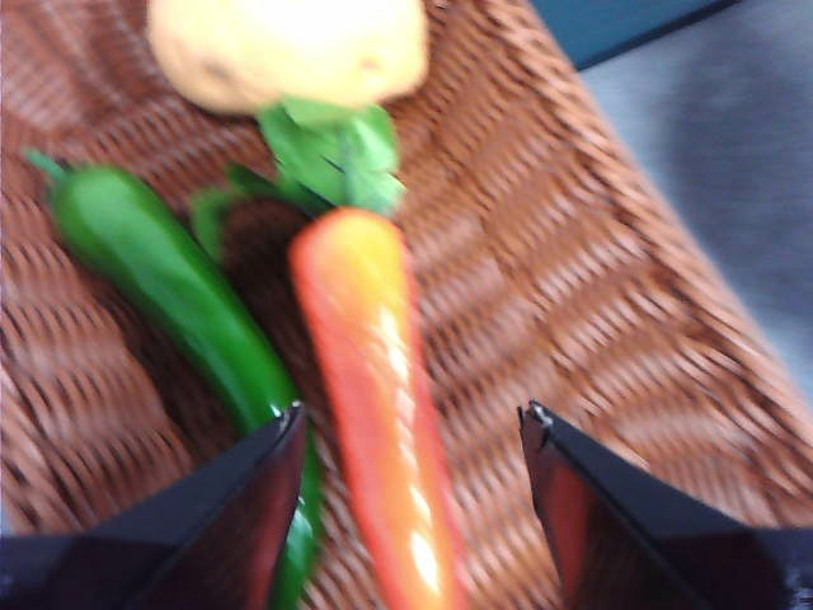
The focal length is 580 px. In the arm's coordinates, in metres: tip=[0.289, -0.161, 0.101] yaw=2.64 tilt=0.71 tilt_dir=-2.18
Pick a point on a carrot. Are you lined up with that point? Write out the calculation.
Carrot: pixel (375, 395)
Spot straight below the gripper: (404, 464)
Offset right in the image: about -0.008 m
Offset up in the image: about 0.019 m
Image right, in the arm's axes = (cos(yaw), sin(yaw)) = (cos(2.64), sin(2.64)) = (-0.877, 0.481)
Image up, in the arm's axes = (-sin(yaw), cos(yaw)) = (-0.481, -0.877)
Move = offset right * image right + offset up * image up = -0.008 * (-0.877, 0.481) + 0.019 * (-0.481, -0.877) = (-0.002, -0.021) m
Target = tip + move = (0.289, -0.161) + (-0.002, -0.021) = (0.287, -0.182) m
Distance to move = sqrt((-0.002)^2 + (-0.021)^2) = 0.021 m
Lined up (within 0.02 m)? 0.021 >= 0.02, so no
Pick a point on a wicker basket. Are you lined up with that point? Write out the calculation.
Wicker basket: pixel (572, 345)
Spot straight below the gripper: (404, 464)
Offset right in the image: about 0.064 m
Offset up in the image: about 0.044 m
Image right, in the arm's axes = (cos(yaw), sin(yaw)) = (cos(2.64), sin(2.64)) = (-0.877, 0.481)
Image up, in the arm's axes = (-sin(yaw), cos(yaw)) = (-0.481, -0.877)
Move = offset right * image right + offset up * image up = 0.064 * (-0.877, 0.481) + 0.044 * (-0.481, -0.877) = (-0.077, -0.008) m
Target = tip + move = (0.289, -0.161) + (-0.077, -0.008) = (0.212, -0.169) m
Distance to move = sqrt((-0.077)^2 + (-0.008)^2) = 0.077 m
Lined up (within 0.02 m)? 0.077 >= 0.02, so no
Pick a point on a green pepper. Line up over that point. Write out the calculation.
Green pepper: pixel (167, 292)
Spot straight below the gripper: (404, 464)
Offset right in the image: about -0.074 m
Offset up in the image: about 0.051 m
Image right, in the arm's axes = (cos(yaw), sin(yaw)) = (cos(2.64), sin(2.64)) = (-0.877, 0.481)
Image up, in the arm's axes = (-sin(yaw), cos(yaw)) = (-0.481, -0.877)
Move = offset right * image right + offset up * image up = -0.074 * (-0.877, 0.481) + 0.051 * (-0.481, -0.877) = (0.040, -0.080) m
Target = tip + move = (0.289, -0.161) + (0.040, -0.080) = (0.329, -0.241) m
Distance to move = sqrt(0.040^2 + (-0.080)^2) = 0.089 m
Already lined up (within 0.02 m)? 0.089 >= 0.02, so no
